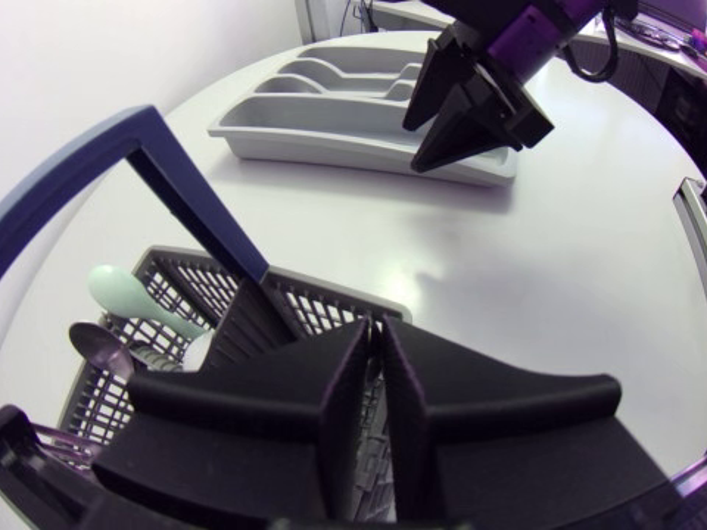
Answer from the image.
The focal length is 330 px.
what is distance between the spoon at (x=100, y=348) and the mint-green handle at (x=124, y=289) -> 3.4 centimeters
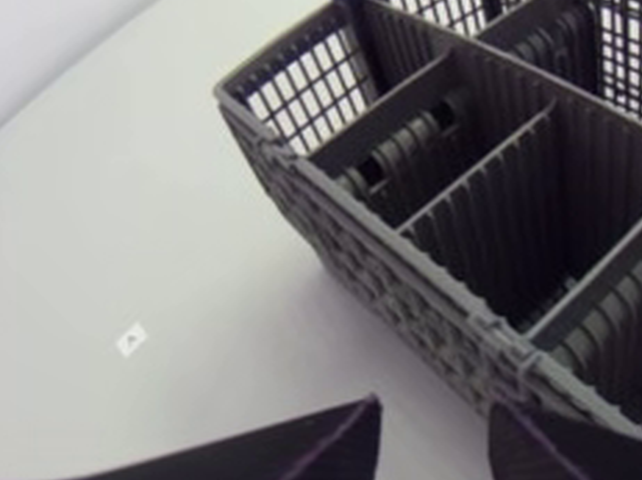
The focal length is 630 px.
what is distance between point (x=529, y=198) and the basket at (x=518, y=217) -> 0.8 centimeters
